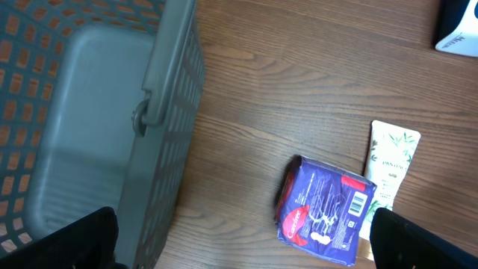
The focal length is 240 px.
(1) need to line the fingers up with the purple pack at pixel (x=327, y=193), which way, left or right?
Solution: right
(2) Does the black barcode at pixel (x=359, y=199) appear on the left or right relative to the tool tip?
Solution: right
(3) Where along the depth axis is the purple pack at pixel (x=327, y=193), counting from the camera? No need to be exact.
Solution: 349 millimeters
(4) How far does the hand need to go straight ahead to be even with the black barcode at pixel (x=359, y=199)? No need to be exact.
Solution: 203 millimeters
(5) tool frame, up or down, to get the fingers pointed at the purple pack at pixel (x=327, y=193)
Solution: down
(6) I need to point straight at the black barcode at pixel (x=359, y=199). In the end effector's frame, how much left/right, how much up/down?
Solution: 173 millimeters right, 164 millimeters down
